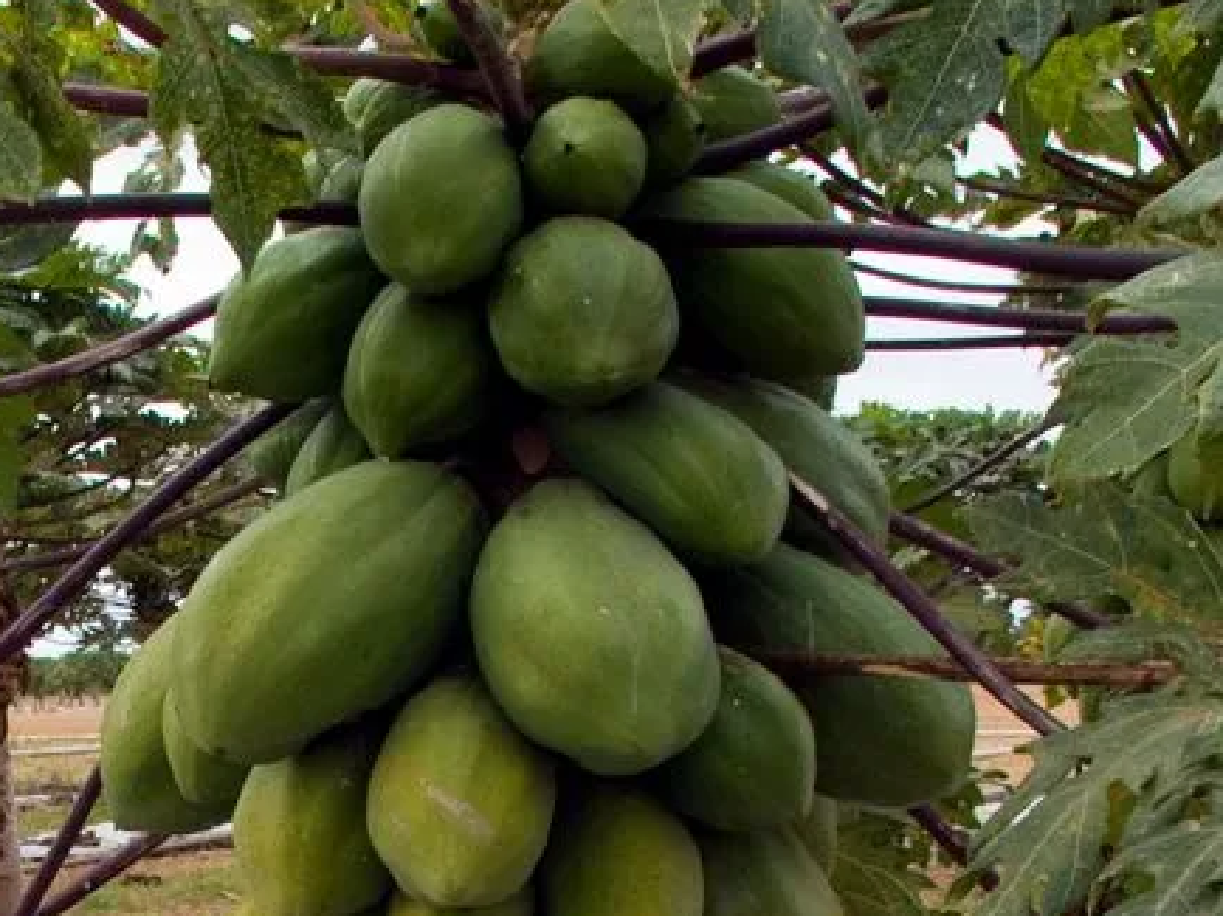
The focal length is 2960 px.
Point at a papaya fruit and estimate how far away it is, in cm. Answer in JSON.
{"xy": [325, 607], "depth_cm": 200.3}
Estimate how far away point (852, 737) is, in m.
2.136
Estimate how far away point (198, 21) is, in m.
2.035
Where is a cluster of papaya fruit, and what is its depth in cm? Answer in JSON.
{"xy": [545, 593], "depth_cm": 197.4}
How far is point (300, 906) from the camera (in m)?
2.029
